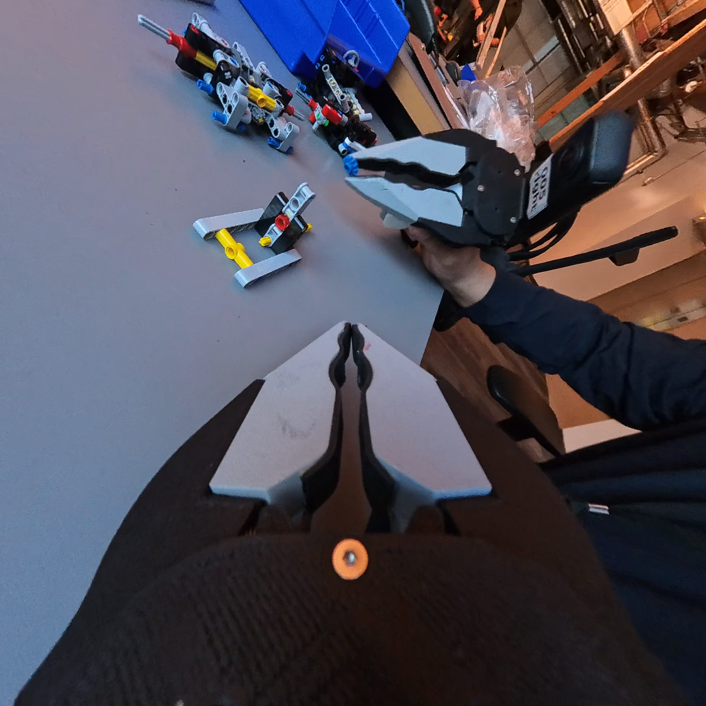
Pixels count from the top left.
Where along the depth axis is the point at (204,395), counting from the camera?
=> 128 millimeters
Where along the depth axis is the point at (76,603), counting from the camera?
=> 82 millimeters
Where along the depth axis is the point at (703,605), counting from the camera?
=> 181 millimeters
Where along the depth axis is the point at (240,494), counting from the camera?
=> 64 millimeters
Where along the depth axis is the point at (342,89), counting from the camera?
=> 328 millimeters
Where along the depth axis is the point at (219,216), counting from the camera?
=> 165 millimeters
